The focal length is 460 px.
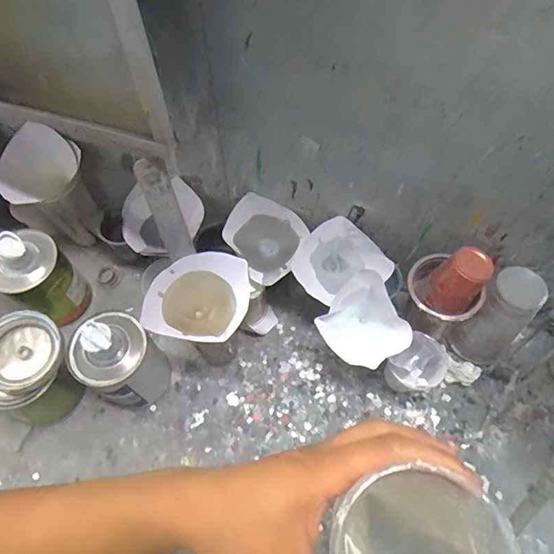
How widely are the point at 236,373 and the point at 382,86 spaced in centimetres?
44.9

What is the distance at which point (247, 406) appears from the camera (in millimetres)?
676

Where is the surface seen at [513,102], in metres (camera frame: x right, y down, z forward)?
(0.209, -0.154, 0.407)

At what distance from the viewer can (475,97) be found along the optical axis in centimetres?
41.4

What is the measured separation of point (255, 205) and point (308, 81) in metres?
0.23

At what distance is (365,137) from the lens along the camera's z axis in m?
0.49

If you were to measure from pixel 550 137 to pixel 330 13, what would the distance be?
233 mm

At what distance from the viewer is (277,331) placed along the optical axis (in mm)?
727

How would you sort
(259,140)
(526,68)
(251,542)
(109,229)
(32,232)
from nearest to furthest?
(251,542), (526,68), (259,140), (32,232), (109,229)

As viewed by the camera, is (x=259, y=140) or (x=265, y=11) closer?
(x=265, y=11)

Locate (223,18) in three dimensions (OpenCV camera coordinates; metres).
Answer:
(-0.051, -0.242, 0.423)

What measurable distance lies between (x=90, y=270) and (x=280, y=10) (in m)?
0.52

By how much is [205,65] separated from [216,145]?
0.12m

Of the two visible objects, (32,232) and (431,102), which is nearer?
(431,102)

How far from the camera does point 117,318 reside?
1.933ft

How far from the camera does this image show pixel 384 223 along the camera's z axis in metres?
0.62

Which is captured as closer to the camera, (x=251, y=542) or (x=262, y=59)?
(x=251, y=542)

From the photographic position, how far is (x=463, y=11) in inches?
13.93

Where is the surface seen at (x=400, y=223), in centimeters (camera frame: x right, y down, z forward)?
(16.2, -7.0, 60.5)

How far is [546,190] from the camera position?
19.05 inches

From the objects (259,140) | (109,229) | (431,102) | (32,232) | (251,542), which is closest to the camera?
(251,542)

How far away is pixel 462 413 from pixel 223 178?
47.8cm

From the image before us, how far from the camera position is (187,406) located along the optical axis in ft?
2.21
